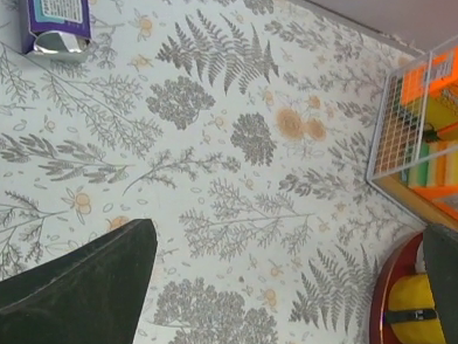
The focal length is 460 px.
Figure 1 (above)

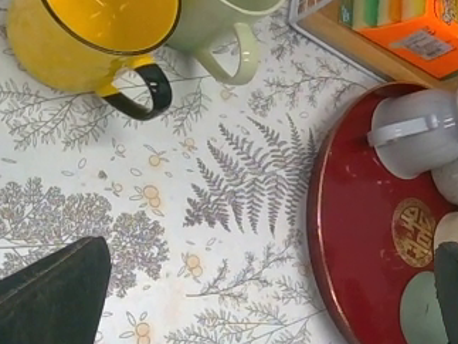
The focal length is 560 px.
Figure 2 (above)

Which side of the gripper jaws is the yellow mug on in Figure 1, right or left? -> Right.
